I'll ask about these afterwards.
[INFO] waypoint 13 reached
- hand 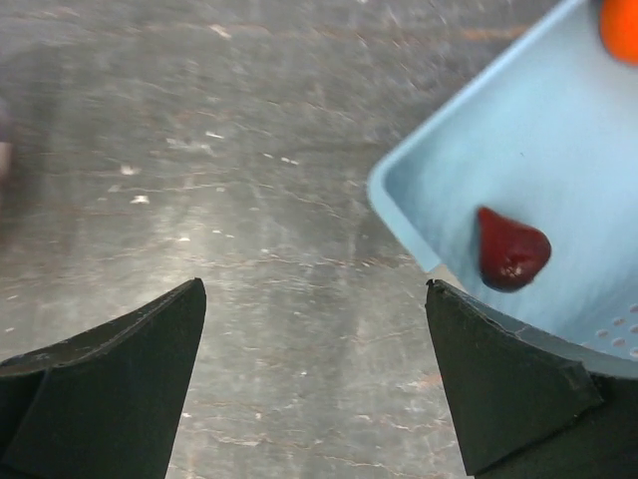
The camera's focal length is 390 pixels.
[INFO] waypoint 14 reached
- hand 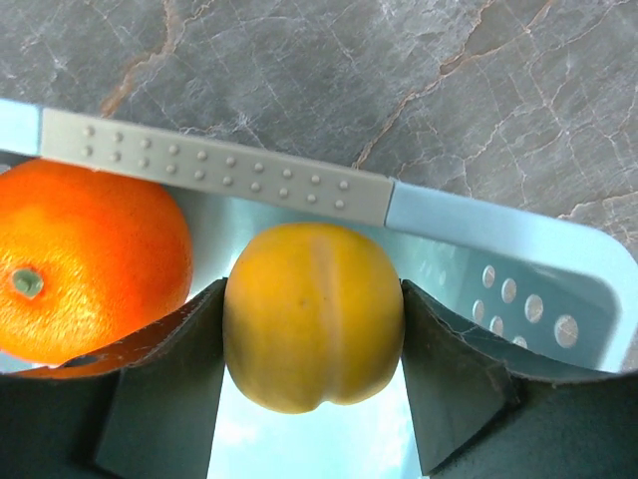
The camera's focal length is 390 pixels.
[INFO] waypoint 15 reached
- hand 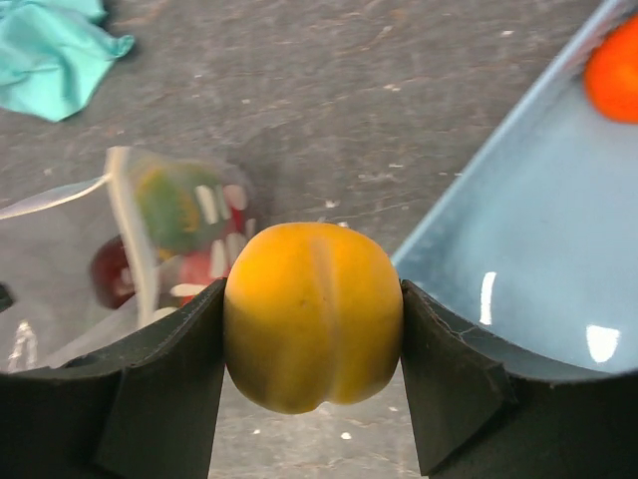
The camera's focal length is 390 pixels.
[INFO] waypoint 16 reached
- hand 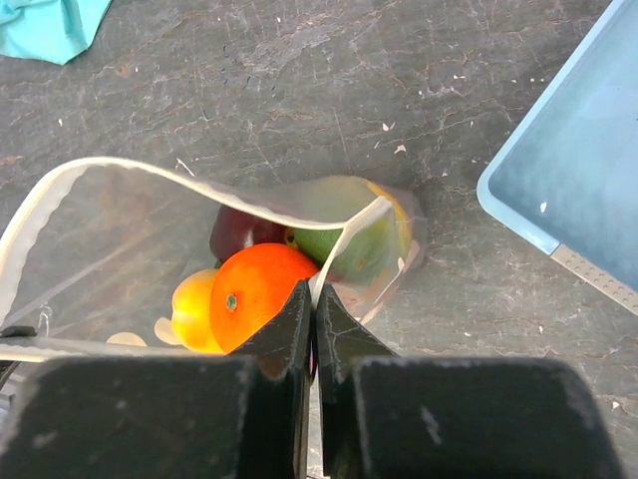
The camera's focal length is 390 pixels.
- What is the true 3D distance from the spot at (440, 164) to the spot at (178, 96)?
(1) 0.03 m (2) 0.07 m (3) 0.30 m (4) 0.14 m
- (3)
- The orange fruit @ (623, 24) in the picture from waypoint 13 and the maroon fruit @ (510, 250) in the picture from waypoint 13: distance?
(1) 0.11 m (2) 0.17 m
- (2)
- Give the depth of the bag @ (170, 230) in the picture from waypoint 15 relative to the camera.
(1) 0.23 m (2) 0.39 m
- (1)
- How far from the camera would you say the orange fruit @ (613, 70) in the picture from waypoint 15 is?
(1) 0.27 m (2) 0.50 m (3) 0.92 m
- (1)
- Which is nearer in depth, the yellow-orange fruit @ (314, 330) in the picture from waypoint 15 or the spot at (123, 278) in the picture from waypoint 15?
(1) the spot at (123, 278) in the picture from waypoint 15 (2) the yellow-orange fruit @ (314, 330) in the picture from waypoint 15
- (2)
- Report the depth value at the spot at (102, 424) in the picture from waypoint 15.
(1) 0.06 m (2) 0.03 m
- (1)
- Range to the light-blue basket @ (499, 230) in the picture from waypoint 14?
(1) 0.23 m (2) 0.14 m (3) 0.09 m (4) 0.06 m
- (3)
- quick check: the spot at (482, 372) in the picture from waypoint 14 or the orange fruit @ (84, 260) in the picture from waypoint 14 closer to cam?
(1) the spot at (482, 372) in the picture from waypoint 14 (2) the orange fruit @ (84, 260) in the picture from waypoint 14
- (1)
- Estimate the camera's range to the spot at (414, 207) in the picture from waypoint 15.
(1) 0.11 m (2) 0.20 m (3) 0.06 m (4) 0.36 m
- (4)
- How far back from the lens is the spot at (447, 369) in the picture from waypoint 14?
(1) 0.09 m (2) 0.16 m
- (1)
